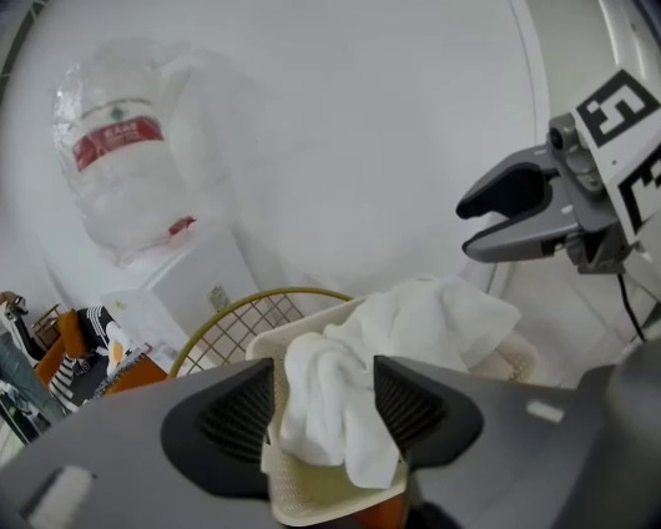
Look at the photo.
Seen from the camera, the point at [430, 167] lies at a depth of 16.0 in.
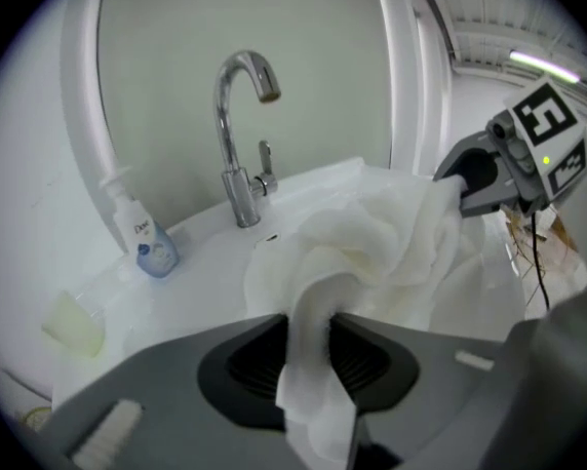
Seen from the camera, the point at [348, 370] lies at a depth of 2.7 in.
